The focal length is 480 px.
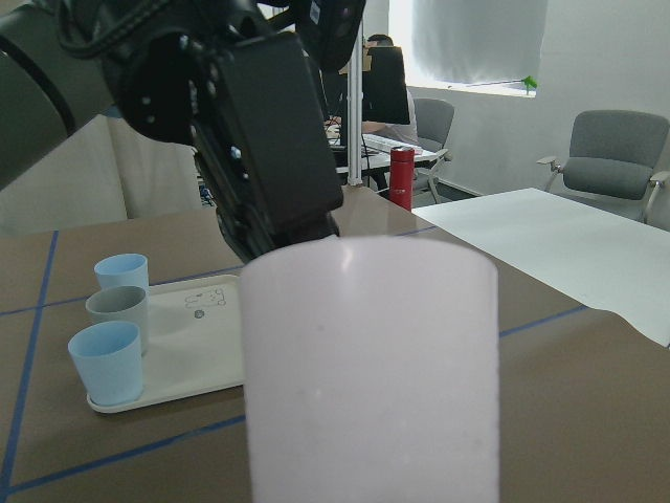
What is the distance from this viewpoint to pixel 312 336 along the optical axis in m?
0.125

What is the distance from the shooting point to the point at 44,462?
0.507m

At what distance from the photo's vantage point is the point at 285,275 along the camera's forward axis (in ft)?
0.427

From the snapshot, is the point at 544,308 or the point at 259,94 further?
the point at 544,308

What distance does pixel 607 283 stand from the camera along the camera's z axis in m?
1.061

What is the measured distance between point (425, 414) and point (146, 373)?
594 millimetres

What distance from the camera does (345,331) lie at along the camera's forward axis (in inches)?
4.86

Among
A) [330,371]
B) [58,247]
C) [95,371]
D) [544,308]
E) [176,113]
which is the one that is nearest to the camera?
[330,371]

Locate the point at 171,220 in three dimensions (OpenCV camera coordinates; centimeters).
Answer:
(-40.7, -7.2, 119.3)

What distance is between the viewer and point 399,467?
12.2cm

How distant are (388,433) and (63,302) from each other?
2.793 ft

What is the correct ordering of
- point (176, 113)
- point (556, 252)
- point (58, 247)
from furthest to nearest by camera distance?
point (556, 252) → point (58, 247) → point (176, 113)

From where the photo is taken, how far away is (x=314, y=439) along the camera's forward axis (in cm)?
12.5

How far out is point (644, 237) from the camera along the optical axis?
128.9 centimetres

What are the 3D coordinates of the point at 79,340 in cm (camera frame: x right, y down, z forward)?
(-30.3, 10.6, 57.0)

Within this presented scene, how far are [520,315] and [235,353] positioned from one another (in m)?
0.437

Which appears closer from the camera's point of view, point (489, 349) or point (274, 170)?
point (489, 349)

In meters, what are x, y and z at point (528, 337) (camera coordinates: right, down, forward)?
(0.275, 0.126, 0.695)

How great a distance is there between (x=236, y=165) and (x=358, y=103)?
1.167m

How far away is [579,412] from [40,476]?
0.586 metres

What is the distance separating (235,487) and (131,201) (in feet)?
4.857

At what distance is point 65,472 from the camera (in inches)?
19.47

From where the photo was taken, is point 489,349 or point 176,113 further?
point 176,113
